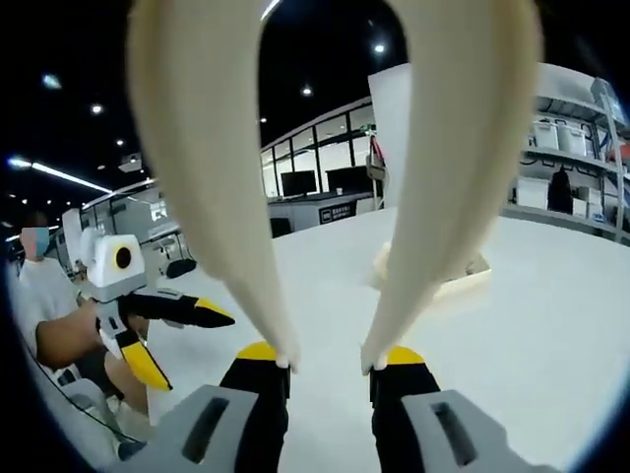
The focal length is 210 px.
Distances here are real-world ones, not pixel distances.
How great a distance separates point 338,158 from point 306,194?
4.557 ft

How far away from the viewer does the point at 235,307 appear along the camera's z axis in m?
0.298

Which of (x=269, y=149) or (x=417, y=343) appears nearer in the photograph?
(x=417, y=343)

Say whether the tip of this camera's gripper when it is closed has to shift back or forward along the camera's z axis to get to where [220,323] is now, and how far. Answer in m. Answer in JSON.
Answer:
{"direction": "forward", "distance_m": 0.061}

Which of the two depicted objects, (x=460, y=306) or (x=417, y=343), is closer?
(x=417, y=343)

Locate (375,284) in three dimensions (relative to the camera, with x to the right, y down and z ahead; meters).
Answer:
(0.079, 0.059, 0.328)

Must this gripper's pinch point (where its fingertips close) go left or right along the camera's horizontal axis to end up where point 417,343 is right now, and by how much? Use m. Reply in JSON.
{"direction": "right", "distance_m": 0.085}

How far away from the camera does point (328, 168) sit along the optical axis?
395.8cm

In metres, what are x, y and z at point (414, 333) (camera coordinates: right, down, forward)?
(0.099, 0.096, 0.205)

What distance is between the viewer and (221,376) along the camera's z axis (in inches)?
6.49

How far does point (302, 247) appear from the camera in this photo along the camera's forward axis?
57.5 centimetres

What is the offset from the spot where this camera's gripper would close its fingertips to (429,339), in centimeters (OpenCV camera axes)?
(10.1, 4.4, 6.3)

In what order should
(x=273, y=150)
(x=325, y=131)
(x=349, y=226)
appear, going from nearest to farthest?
(x=349, y=226), (x=325, y=131), (x=273, y=150)

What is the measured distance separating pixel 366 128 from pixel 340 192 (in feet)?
5.586

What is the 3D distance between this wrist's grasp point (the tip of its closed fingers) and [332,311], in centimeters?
14.7

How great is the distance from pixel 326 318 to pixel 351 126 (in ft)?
12.764

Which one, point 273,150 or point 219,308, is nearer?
point 219,308

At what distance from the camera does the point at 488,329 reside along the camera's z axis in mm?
174

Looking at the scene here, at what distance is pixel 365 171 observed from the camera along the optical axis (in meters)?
2.792

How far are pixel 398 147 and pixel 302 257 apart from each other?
2475 mm

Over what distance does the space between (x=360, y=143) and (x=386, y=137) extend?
1.064m

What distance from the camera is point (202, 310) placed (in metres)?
0.184

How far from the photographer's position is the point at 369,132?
3.147m

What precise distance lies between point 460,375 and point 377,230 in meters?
0.567

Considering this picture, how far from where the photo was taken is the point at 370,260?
0.428 metres

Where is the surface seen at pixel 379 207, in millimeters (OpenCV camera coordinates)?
(698, -538, 2661)

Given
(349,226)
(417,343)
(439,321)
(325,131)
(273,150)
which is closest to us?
(417,343)
